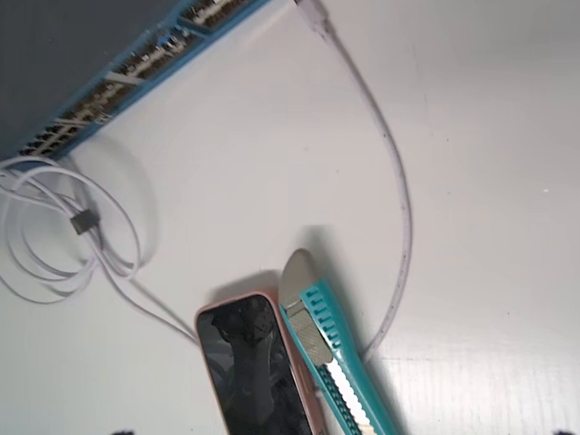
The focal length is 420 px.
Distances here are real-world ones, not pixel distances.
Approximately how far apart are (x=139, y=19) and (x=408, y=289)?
0.697 ft

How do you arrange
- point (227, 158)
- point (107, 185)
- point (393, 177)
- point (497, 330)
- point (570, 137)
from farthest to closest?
point (107, 185) > point (227, 158) > point (393, 177) > point (497, 330) > point (570, 137)

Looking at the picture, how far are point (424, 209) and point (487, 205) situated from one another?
0.104ft

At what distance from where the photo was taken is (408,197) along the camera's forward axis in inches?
8.69

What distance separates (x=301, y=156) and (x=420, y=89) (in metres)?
0.08

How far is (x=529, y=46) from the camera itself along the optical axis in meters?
0.18

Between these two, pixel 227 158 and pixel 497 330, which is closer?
pixel 497 330

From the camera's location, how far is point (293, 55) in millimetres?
253

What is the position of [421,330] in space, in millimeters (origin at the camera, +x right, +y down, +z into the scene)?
(72, 57, 224)

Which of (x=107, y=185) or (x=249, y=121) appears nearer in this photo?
(x=249, y=121)

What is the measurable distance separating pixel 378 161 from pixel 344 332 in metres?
0.09

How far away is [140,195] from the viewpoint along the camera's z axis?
0.34 metres

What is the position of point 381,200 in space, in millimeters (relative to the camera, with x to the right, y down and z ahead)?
(52, -9, 230)

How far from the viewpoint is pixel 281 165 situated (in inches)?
10.46

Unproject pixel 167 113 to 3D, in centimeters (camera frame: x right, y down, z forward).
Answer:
(-8.6, -7.0, 31.7)

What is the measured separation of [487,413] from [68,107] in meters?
0.32

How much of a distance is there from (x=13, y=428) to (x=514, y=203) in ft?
1.76

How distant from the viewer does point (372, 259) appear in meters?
0.24

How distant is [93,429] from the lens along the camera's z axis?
40.3cm

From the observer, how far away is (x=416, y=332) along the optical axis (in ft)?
0.74

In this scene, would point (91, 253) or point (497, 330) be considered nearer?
point (497, 330)

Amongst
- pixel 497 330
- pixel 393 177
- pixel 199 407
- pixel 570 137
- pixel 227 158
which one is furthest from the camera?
pixel 199 407

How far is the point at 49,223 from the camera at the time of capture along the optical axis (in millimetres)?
413
